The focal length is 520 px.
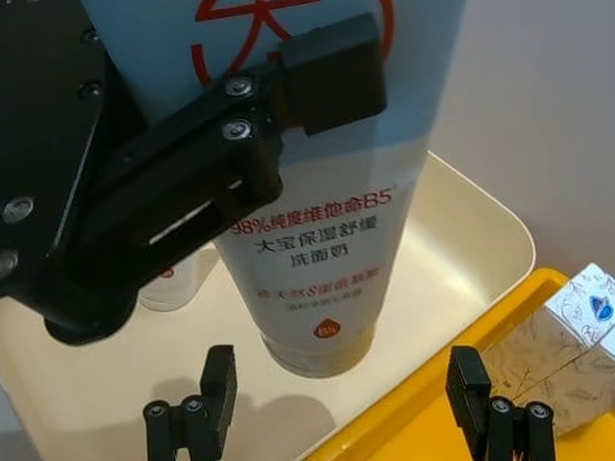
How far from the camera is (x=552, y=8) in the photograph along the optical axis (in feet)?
1.046

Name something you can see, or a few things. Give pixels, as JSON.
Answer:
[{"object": "pale-blue squeeze tube", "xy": [323, 208]}]

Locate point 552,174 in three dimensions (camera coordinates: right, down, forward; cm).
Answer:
(17.2, -3.9, 35.9)

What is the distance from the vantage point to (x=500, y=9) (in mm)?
345

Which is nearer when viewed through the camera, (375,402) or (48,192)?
(48,192)

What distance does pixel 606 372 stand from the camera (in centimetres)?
28.4

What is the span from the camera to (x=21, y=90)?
0.338 feet

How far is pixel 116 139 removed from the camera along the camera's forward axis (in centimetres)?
10.3

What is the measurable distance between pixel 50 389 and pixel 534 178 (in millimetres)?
367

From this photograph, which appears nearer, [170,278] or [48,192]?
[48,192]

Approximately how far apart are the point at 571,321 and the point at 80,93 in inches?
11.21

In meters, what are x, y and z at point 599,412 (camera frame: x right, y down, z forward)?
(0.175, 0.109, 0.298)

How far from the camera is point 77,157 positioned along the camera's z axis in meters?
0.094

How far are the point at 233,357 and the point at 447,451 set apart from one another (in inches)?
9.15

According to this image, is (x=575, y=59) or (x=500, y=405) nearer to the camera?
(x=500, y=405)

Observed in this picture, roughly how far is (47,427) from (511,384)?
0.305 meters

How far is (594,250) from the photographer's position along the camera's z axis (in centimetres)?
35.4

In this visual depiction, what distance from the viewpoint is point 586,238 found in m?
0.355
